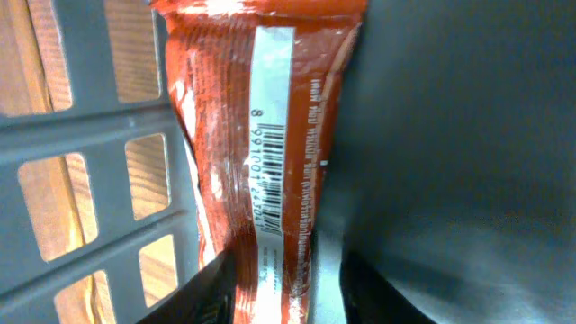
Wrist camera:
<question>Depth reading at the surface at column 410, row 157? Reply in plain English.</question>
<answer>0.075 m, roughly.</answer>
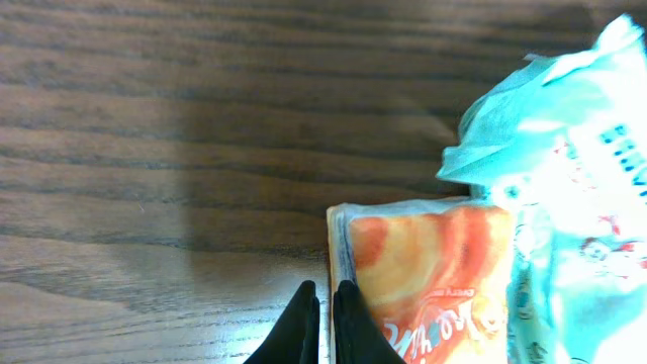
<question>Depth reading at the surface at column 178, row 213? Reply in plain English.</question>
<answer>0.106 m, roughly.</answer>
